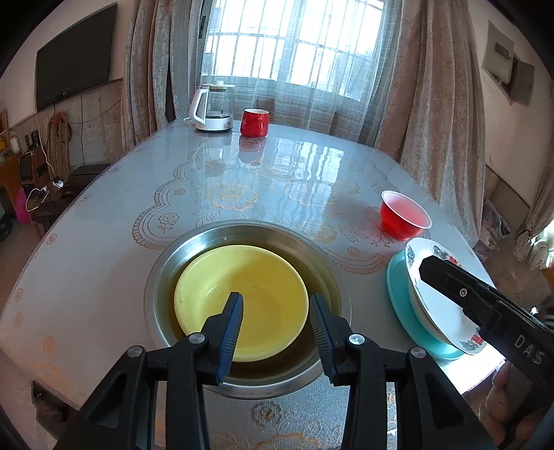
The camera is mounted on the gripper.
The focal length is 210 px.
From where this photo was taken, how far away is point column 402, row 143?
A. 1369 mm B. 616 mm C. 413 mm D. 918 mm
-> D
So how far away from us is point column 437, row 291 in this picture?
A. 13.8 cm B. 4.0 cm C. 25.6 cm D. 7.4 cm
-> C
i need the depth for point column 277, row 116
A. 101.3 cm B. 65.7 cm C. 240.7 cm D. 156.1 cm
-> A
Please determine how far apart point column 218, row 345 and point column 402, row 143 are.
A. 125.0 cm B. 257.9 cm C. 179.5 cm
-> A
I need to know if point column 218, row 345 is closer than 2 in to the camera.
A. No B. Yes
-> A
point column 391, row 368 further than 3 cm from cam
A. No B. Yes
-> B
